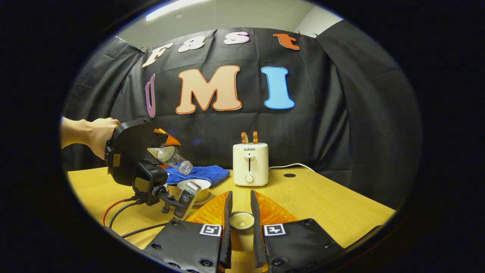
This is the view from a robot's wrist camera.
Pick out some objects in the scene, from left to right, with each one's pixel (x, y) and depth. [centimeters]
- white bowl: [203, 193], 26.2 cm
- blue towel: [215, 174], 44.5 cm
- orange letter: [222, 82], 60.3 cm
- white toaster: [250, 160], 39.8 cm
- blue letter: [279, 98], 59.9 cm

